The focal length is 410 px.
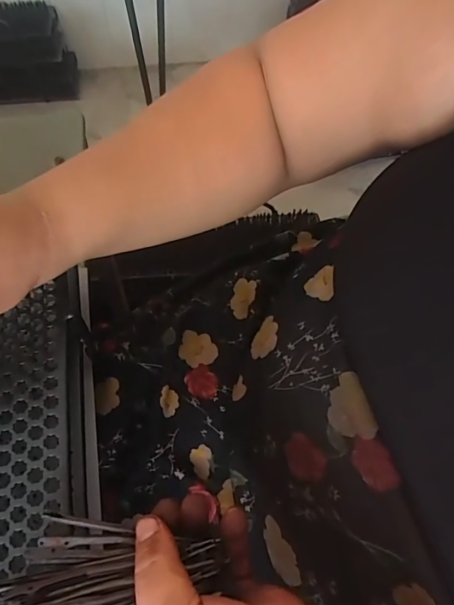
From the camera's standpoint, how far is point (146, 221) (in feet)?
0.93

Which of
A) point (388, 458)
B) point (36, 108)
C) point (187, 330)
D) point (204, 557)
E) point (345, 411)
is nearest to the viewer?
point (204, 557)

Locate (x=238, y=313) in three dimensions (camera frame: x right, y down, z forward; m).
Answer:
(0.009, 0.014, 0.392)

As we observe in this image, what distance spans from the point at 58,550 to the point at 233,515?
0.296 feet

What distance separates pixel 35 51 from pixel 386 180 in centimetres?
120.3

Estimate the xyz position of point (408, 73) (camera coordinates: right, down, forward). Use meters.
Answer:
(0.090, -0.114, 0.228)

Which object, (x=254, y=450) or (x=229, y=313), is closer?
(x=254, y=450)

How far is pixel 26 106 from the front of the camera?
120.1 centimetres

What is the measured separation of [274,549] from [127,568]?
127 mm

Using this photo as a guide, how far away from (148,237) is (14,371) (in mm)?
131

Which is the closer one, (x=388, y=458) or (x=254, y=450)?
(x=388, y=458)

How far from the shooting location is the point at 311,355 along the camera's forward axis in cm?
28.3

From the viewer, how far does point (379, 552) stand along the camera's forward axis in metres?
0.23

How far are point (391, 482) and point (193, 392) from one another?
176mm

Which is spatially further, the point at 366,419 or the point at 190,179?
the point at 190,179

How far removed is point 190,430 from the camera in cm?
34.7

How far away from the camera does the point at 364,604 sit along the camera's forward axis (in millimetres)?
224

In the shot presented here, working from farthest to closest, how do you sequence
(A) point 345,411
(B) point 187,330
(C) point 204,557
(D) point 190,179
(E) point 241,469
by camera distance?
(B) point 187,330
(E) point 241,469
(D) point 190,179
(A) point 345,411
(C) point 204,557

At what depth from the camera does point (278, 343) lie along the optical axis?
12.14 inches

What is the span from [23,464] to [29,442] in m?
0.01

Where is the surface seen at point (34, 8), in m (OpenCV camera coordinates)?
(-0.522, -0.778, 1.108)

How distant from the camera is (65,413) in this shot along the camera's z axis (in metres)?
0.23

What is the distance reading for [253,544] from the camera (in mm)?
298
